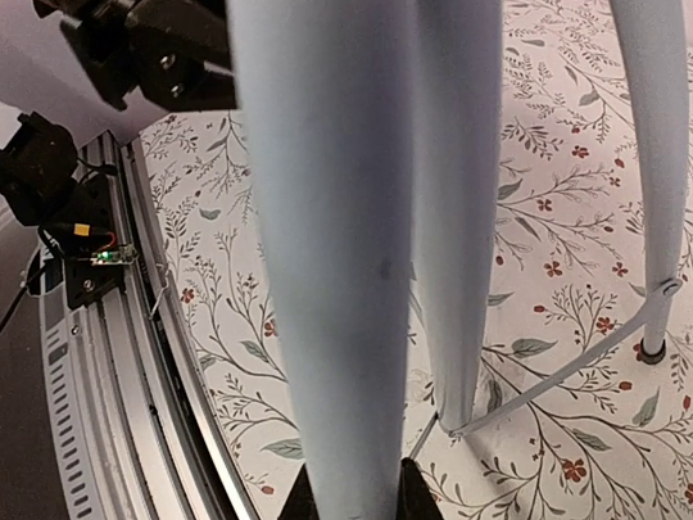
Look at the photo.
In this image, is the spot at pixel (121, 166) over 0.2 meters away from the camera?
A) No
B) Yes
B
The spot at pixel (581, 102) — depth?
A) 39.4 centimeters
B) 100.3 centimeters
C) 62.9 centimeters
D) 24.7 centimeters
A
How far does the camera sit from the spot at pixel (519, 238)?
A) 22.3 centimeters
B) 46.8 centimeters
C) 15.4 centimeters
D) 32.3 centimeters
D
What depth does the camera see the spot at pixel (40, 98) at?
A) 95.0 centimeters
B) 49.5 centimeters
B
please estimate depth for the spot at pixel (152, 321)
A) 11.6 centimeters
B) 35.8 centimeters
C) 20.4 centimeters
B
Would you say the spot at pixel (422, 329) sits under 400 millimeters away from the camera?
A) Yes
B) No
A
